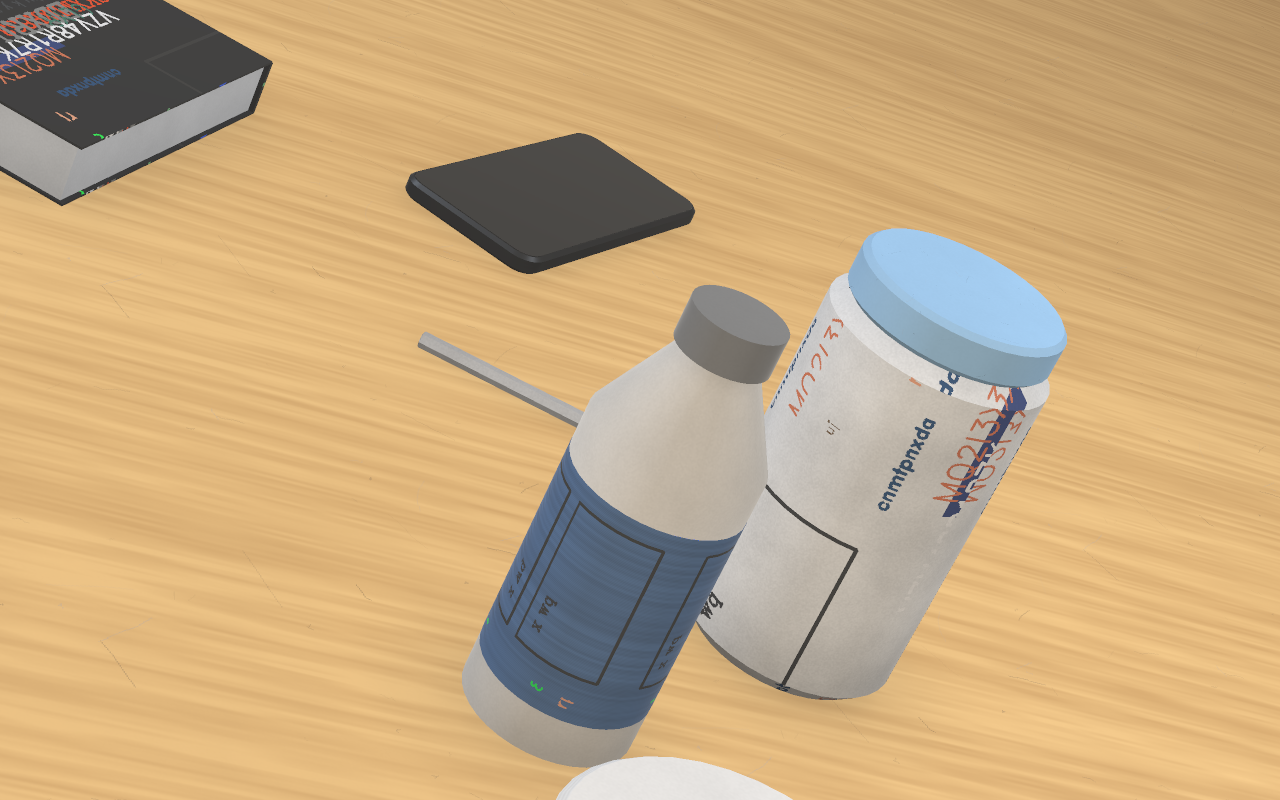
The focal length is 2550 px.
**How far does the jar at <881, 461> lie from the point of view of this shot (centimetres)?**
78.7 centimeters

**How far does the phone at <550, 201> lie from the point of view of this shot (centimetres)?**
107.0 centimeters

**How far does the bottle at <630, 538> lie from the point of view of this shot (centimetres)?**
71.3 centimeters

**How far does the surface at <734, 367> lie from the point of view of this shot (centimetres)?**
70.1 centimeters

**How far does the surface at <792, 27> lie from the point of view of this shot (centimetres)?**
143.2 centimeters

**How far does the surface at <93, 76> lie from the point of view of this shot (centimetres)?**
95.3 centimeters

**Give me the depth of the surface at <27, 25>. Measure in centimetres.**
96.7 centimeters

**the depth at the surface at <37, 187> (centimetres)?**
91.4 centimeters

